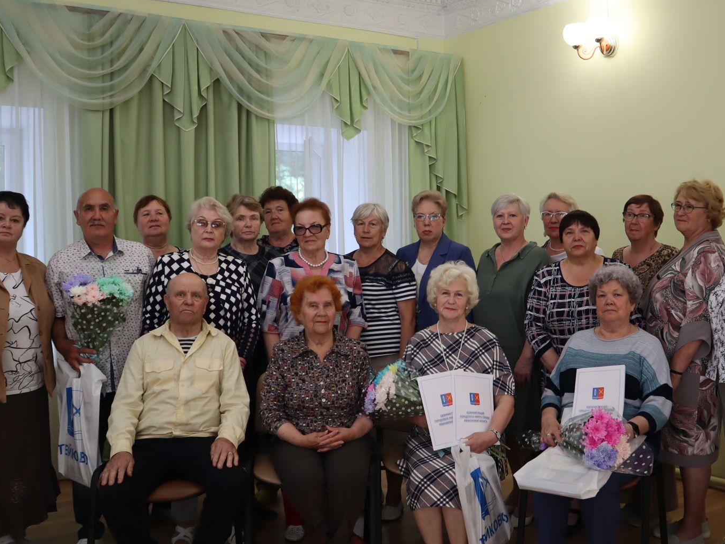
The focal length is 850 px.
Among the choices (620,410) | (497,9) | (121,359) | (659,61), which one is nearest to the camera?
(620,410)

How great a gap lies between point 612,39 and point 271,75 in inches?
91.0

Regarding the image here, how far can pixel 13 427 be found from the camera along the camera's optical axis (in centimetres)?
378

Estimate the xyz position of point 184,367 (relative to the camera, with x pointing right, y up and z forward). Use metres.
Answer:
(-0.72, -0.39, 3.52)

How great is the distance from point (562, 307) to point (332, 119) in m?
3.01

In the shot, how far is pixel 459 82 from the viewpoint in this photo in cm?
668

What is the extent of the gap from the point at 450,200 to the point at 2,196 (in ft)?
12.1

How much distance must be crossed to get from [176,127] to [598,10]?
288 centimetres

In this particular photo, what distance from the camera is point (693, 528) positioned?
12.3ft

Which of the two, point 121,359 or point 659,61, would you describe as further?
point 659,61

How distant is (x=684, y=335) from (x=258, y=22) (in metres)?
3.78

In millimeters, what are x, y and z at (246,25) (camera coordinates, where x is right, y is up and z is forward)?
(-802, 1711, 5962)

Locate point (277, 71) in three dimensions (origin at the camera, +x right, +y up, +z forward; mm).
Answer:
(-583, 1391, 5944)

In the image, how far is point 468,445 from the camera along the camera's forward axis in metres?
3.44

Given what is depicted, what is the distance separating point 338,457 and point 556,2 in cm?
380

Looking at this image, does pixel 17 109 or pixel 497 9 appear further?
pixel 497 9

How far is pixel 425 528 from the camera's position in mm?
3470

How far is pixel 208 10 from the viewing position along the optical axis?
585cm

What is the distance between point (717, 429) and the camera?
3699mm

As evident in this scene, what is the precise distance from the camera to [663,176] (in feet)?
16.6

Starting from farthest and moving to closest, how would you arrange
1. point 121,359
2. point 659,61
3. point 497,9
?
point 497,9 → point 659,61 → point 121,359

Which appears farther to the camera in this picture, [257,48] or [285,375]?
[257,48]

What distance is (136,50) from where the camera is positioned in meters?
5.48
